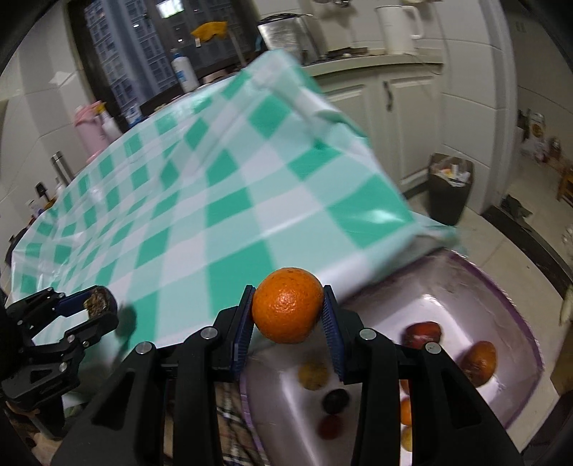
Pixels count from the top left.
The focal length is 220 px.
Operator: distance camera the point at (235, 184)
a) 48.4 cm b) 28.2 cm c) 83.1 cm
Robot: b
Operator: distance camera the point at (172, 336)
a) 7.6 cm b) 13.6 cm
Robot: b
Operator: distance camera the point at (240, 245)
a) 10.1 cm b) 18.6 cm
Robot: b
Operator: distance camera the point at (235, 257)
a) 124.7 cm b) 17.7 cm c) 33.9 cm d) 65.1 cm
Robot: b
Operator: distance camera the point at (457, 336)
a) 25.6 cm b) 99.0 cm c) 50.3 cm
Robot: a
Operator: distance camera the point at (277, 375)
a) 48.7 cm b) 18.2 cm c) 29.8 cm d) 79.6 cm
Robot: c
